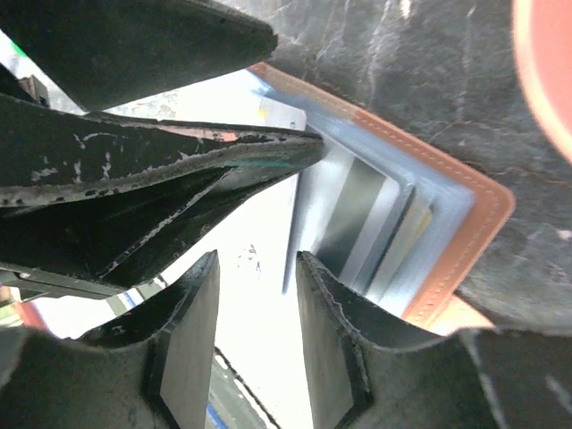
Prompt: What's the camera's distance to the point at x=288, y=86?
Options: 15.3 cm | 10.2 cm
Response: 15.3 cm

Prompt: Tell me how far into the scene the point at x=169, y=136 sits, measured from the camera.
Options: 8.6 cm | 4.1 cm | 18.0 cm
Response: 8.6 cm

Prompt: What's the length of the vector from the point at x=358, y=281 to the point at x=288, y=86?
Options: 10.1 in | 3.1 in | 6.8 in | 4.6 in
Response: 3.1 in

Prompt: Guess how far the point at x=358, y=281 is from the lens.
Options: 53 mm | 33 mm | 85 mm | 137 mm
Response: 137 mm

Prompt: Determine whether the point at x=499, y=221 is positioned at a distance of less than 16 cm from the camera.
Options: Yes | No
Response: Yes

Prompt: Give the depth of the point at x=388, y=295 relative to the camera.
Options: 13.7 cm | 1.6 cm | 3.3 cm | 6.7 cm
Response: 13.7 cm

